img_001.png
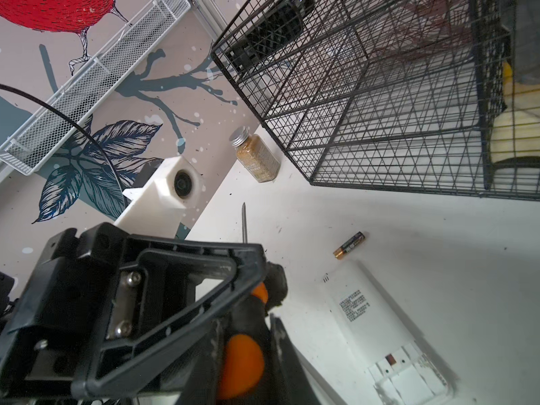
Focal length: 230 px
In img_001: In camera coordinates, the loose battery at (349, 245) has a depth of 29.9 cm.
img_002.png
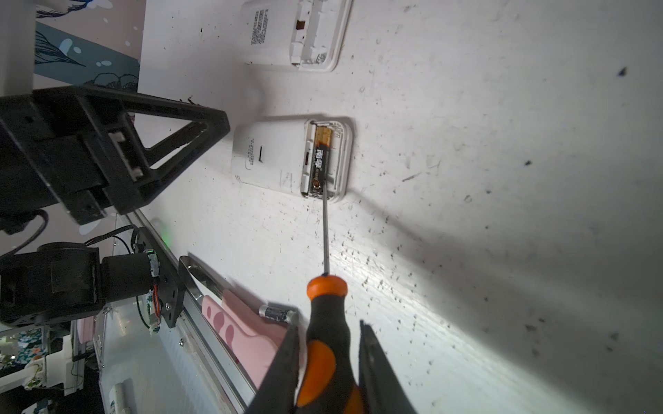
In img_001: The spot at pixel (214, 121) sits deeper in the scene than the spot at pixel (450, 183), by 37.7 cm.
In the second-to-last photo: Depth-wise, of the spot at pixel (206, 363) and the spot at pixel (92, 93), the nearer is the spot at pixel (206, 363).
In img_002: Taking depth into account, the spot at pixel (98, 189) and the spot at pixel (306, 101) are 14.4 cm apart.
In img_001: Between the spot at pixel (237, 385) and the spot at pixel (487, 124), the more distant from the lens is the spot at pixel (487, 124).
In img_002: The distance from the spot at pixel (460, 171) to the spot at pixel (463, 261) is 4.4 cm.
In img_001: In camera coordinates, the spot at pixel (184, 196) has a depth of 17.4 cm.
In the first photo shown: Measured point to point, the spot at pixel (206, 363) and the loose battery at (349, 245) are 25.9 cm apart.
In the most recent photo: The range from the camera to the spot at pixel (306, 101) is 18.7 cm.
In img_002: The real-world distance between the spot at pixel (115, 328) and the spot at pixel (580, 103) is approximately 87.0 cm.
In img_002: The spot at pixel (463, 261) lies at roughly 12.0 cm from the camera.
